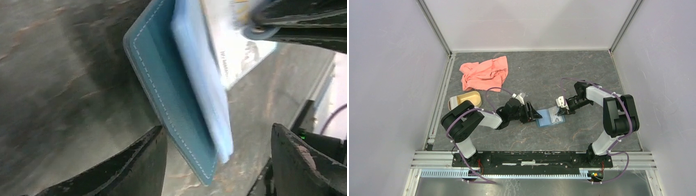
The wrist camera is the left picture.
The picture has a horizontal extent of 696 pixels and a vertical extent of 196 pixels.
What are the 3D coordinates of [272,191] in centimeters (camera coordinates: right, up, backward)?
(12.4, -11.8, -36.4)

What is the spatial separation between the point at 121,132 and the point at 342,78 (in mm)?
634

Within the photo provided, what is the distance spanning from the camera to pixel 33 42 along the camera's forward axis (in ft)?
0.393

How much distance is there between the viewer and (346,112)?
2.185 ft

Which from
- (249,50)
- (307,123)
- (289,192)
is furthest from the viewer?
(307,123)

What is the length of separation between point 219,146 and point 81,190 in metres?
0.102

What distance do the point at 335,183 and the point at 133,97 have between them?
11.3 cm

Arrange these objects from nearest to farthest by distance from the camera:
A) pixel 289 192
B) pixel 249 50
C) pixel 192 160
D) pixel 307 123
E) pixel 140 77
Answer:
pixel 289 192 < pixel 140 77 < pixel 192 160 < pixel 249 50 < pixel 307 123

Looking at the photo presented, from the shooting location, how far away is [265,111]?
32.4cm

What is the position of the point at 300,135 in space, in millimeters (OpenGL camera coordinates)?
(184, -55, -415)

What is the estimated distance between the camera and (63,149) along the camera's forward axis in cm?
13.7

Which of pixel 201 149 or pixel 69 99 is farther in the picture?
pixel 201 149

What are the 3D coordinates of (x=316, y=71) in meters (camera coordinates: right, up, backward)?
(0.254, 0.048, -0.501)

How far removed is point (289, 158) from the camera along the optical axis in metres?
0.102

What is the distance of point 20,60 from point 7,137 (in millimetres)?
28

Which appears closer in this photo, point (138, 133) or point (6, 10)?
point (6, 10)

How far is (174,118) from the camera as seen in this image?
14.6 cm

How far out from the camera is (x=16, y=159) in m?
0.122

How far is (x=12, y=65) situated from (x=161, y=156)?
0.219ft

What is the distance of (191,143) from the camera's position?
6.23 inches

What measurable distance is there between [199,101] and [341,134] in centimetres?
68.9

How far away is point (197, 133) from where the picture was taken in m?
0.163

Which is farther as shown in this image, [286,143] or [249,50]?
[249,50]
